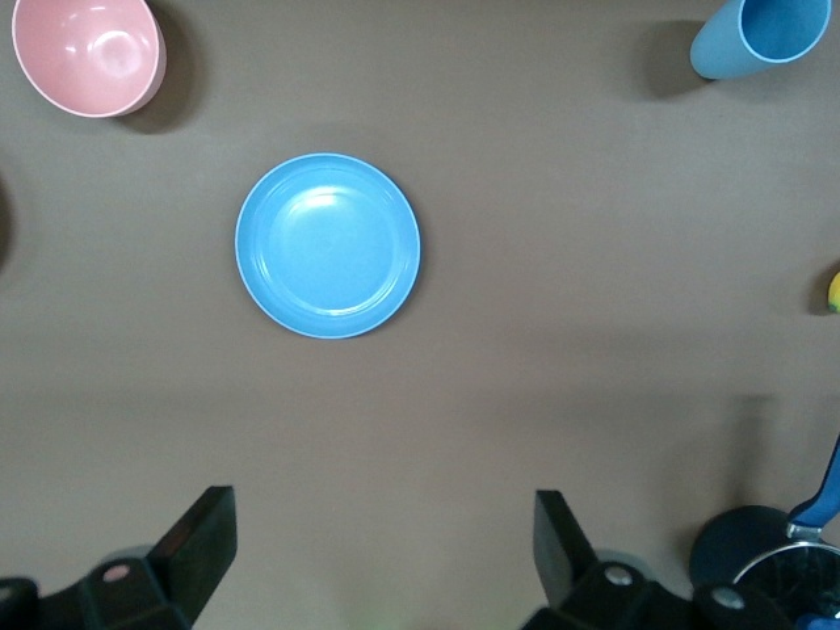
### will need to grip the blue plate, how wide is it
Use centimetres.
Approx. 19.9 cm

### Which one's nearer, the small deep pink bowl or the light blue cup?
The light blue cup

